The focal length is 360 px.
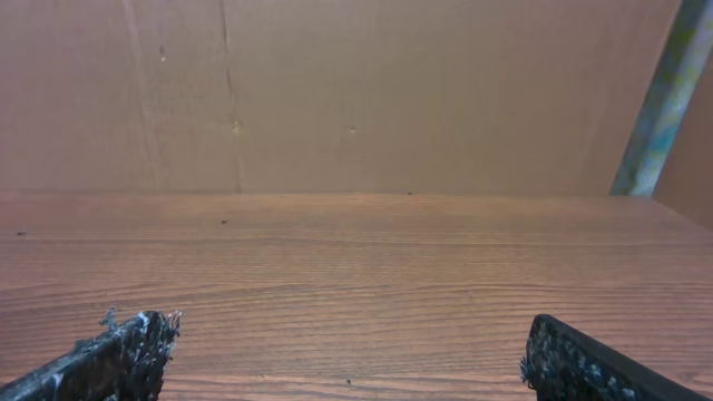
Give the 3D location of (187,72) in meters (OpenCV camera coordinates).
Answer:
(-0.257, -0.194, 0.556)

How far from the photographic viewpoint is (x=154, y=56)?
54.5 cm

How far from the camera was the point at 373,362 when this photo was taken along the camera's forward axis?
1.014 ft

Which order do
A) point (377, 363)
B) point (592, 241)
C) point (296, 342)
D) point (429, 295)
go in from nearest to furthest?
1. point (377, 363)
2. point (296, 342)
3. point (429, 295)
4. point (592, 241)

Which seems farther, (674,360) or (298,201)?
(298,201)

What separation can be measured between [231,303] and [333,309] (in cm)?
10.8

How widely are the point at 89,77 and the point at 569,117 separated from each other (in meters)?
0.77

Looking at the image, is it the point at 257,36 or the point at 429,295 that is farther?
the point at 257,36

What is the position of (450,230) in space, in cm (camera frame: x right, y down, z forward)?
(13.7, 4.4, 51.3)

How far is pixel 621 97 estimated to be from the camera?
0.58 metres

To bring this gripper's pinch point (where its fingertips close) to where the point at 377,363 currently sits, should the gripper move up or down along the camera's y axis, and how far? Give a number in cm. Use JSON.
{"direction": "down", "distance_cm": 10.6}

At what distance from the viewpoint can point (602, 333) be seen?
335 mm

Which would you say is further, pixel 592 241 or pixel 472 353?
pixel 592 241

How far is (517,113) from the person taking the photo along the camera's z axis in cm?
58.7

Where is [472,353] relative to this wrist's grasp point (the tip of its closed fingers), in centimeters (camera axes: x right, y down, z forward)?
(10.5, 10.2, 22.2)

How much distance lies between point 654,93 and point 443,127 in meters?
0.34

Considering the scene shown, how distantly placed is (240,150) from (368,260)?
30.6cm

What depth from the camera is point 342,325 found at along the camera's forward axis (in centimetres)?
34.8

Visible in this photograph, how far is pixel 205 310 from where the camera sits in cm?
37.0

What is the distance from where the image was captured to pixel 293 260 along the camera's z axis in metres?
0.45

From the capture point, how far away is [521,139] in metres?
0.60

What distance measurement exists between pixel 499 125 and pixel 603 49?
0.18 meters

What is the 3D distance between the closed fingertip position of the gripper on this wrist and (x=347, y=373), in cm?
23.3

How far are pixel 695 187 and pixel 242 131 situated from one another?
72.9cm

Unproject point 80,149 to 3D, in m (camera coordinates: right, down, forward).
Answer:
(-0.459, -0.082, 0.602)

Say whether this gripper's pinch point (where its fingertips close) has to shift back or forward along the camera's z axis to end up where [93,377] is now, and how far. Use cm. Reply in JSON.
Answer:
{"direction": "back", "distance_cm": 2.8}

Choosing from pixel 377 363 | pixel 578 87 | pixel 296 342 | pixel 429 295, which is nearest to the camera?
pixel 377 363
